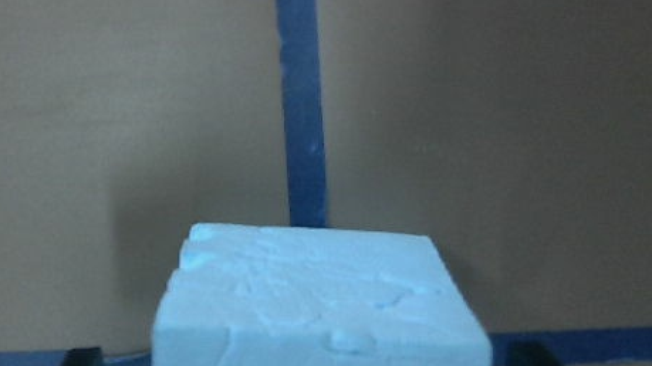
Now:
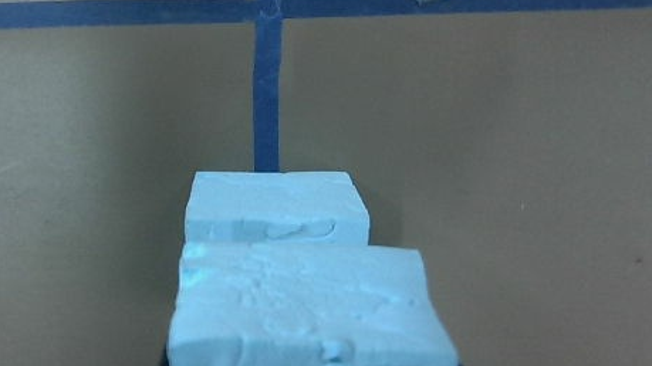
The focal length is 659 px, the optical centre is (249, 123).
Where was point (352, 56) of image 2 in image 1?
out of view
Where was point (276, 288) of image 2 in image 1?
moved
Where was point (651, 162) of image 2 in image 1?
out of view
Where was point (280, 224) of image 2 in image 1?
out of view
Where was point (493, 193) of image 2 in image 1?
out of view
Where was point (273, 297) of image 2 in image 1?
moved
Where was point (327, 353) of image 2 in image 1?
moved
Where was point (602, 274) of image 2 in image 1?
out of view
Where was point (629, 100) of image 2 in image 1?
out of view
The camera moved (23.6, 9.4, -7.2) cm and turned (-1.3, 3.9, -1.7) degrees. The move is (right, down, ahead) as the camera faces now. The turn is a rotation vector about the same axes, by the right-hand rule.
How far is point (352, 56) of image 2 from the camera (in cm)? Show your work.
Match in image 1: out of view, so can't triangulate
Depth by eye ≈ 25.4 cm
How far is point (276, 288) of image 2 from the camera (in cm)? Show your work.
Match in image 1: it moved, so can't triangulate
Depth by eye ≈ 15.4 cm
